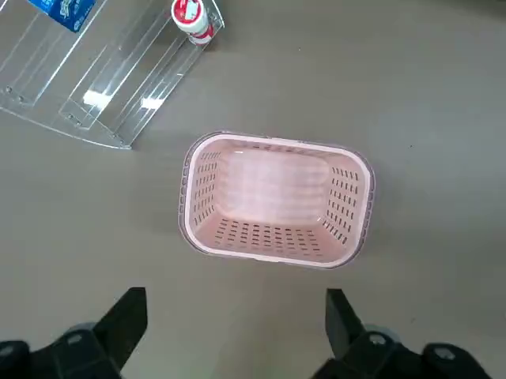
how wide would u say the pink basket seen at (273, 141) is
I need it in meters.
0.199 m.
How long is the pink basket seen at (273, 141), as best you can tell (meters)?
0.301 m.
